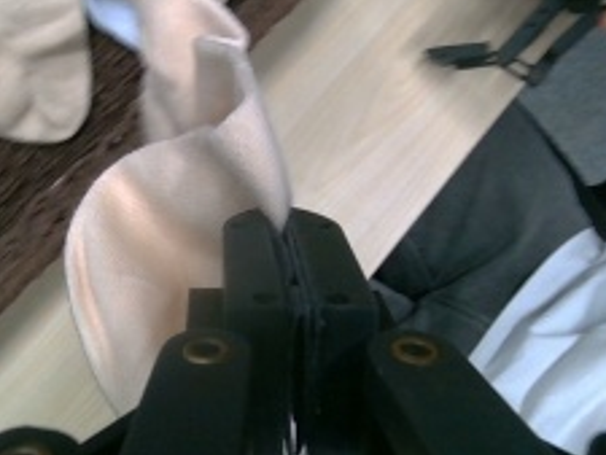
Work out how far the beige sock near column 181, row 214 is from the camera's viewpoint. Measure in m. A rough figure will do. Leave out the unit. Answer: 0.13
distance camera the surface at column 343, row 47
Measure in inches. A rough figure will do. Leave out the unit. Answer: 15
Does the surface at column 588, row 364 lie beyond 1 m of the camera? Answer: No
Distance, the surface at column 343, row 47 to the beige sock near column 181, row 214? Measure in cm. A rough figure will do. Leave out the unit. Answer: 28
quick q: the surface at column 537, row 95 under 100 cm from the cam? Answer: No
